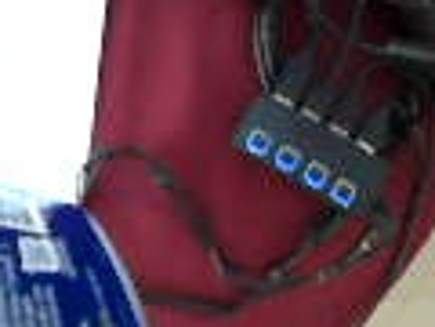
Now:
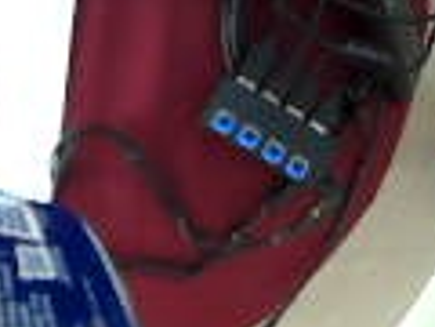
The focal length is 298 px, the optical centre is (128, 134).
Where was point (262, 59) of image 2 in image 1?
[299, 74]
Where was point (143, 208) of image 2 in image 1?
[174, 239]
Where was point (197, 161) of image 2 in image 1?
[234, 189]
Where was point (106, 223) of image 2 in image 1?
[134, 254]
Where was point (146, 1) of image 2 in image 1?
[175, 20]
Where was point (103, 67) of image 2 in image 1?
[132, 88]
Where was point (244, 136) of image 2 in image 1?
[281, 157]
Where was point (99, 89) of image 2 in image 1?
[129, 111]
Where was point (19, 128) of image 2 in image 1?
[48, 150]
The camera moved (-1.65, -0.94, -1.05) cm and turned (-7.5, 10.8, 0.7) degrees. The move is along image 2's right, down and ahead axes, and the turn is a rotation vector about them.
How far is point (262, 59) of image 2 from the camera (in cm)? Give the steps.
In image 1: (299, 74)
Lens distortion: too large to triangulate
Depth ~ 17.7 cm
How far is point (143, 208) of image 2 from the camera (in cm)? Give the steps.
In image 1: (174, 239)
Lens distortion: too large to triangulate
Depth ~ 21.9 cm
